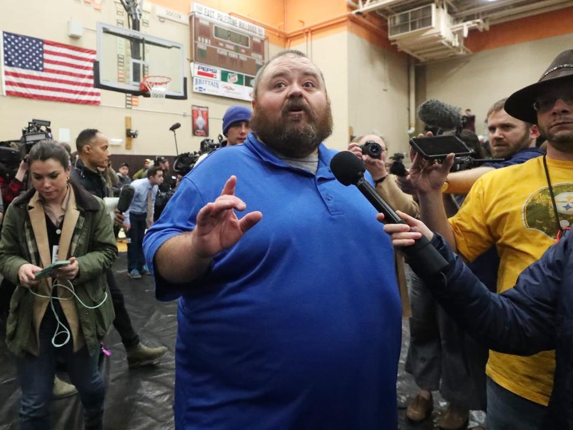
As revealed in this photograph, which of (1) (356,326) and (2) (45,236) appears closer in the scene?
(1) (356,326)

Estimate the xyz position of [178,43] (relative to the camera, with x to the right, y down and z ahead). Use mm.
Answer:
(-2017, -3202, 7371)

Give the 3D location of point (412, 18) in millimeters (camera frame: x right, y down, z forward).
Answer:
(2958, -4611, 9305)

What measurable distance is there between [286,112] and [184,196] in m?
0.41

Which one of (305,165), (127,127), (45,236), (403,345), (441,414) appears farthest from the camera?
(127,127)

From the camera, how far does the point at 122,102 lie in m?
7.96

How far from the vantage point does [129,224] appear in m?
4.77

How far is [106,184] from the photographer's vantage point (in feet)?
9.09

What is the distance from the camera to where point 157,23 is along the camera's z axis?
829cm

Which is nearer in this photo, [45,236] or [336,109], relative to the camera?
[45,236]

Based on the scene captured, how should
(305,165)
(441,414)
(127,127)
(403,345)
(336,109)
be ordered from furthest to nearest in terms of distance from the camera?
(336,109) → (127,127) → (403,345) → (441,414) → (305,165)

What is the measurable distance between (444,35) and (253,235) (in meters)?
9.88

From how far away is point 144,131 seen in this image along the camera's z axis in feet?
27.3

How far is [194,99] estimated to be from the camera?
9.05m

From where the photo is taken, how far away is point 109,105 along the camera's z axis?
7765 millimetres

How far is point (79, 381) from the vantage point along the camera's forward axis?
70.3 inches

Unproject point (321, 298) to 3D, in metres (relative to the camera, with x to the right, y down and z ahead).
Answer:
(0.09, 0.22, 1.02)

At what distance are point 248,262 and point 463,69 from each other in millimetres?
11473

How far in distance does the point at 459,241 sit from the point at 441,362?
1.08 meters

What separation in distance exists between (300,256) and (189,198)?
1.14 ft

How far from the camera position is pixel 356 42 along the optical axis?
9733mm

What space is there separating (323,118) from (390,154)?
10354 millimetres

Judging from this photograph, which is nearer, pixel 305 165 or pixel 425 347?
pixel 305 165
